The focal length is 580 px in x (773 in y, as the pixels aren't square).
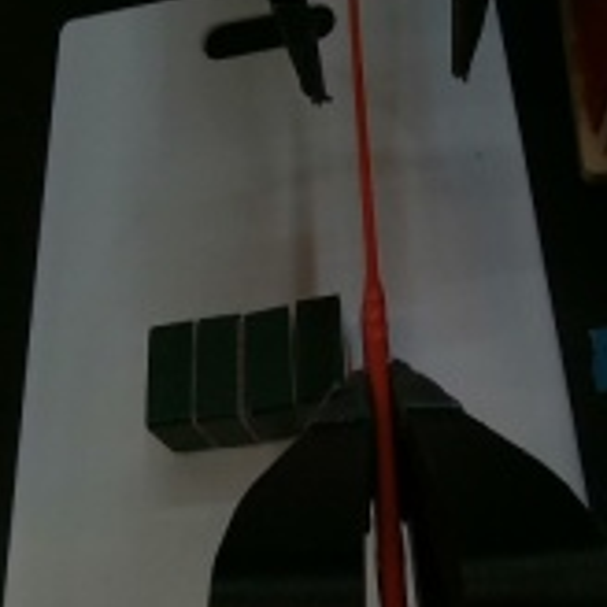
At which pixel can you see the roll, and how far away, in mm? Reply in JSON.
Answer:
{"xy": [257, 375], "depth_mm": 246}

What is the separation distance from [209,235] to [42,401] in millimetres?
106

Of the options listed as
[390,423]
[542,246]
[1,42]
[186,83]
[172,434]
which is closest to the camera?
[390,423]

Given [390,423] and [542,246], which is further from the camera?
[542,246]

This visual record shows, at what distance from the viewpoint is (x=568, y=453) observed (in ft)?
0.823

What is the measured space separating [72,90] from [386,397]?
12.49 inches

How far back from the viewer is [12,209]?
1.145ft

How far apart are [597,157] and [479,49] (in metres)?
0.084

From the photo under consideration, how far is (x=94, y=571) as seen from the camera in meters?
0.271

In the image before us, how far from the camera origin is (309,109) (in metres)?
0.336

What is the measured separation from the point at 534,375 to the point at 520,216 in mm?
65

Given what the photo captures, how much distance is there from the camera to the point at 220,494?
0.272m

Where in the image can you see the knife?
[368, 190]

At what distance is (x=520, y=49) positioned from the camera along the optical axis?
0.327 metres

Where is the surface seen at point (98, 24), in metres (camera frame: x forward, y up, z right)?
(0.385, 0.134, -0.131)

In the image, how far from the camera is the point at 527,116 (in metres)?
0.312

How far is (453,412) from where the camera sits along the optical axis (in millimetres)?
107

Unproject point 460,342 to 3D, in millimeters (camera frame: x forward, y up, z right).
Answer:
(276, -14, 77)

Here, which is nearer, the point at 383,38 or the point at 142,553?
the point at 142,553
